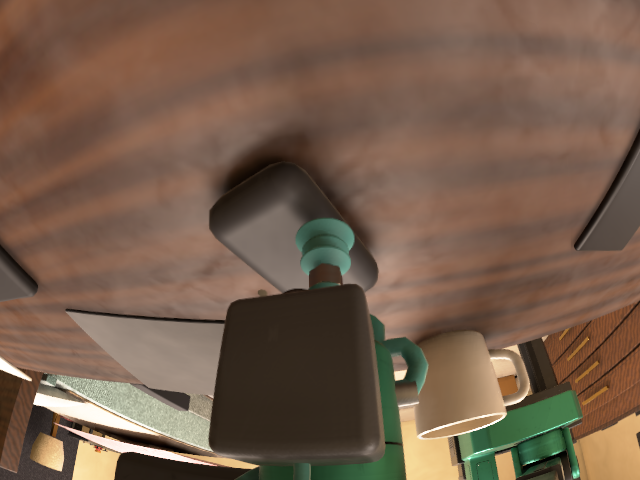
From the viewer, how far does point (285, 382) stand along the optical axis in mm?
54

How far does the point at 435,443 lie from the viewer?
343.0cm

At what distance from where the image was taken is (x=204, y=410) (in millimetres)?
2166

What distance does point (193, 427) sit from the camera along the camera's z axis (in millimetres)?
1986

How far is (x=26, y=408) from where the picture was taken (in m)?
0.769

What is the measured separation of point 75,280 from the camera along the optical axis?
22.3cm

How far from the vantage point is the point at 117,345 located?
0.302 meters

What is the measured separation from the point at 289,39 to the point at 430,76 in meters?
0.062

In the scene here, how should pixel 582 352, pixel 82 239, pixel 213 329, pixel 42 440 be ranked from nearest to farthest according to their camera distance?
pixel 82 239 → pixel 213 329 → pixel 582 352 → pixel 42 440

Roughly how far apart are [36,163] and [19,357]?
23.44 inches

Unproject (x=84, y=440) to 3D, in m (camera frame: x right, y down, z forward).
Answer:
(-2.624, 2.234, 2.381)

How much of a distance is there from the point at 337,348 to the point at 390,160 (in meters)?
0.119

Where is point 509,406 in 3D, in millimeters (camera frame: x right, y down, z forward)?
(635, 558, 841)

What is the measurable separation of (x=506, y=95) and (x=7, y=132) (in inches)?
11.11

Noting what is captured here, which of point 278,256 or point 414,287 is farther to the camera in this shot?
point 414,287

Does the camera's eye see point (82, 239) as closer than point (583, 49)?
No

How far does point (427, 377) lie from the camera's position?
10.41 inches

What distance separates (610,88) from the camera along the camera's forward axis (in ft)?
0.367

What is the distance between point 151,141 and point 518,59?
18.2 cm

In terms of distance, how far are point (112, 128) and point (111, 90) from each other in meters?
0.021

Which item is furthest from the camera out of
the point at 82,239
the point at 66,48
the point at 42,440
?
the point at 42,440

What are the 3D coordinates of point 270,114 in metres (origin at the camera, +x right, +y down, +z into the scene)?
(-0.022, -0.056, 0.135)

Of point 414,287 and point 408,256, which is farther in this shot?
point 414,287
